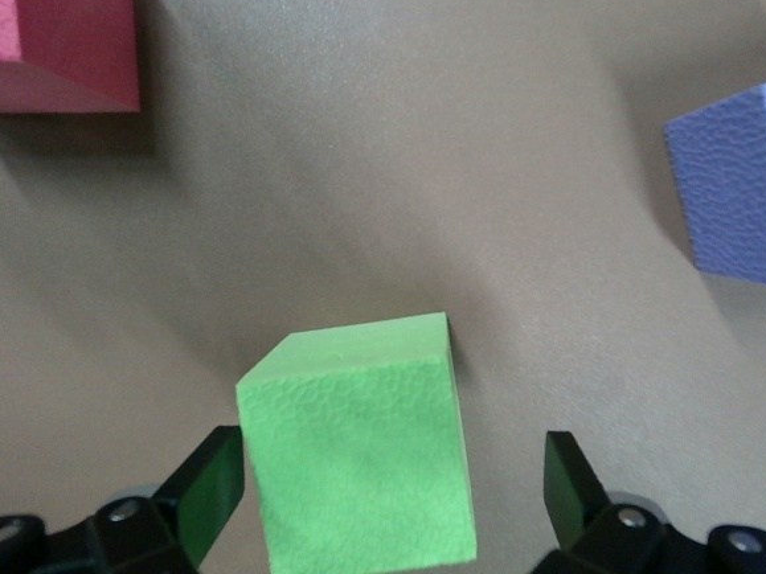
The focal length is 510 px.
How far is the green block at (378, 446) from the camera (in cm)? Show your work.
Actual size ≈ 5.5 cm
Endpoints: (253, 465), (461, 435)
Size in pixels = √((461 - 253)² + (465 - 435)²) = 210 px
Depth = focal length · actual size / size in pixels = 510 · 5.5 / 210 = 13.4 cm
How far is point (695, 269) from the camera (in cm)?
20.2
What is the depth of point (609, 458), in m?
0.207
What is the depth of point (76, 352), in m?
0.195
